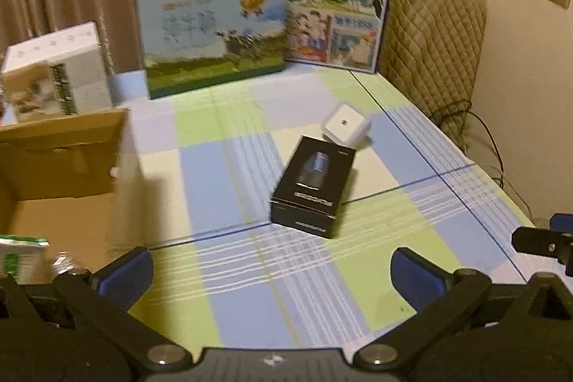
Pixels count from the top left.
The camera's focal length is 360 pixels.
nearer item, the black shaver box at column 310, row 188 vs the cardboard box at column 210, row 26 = black shaver box
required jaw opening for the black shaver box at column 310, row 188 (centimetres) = 8
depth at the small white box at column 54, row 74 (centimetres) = 51
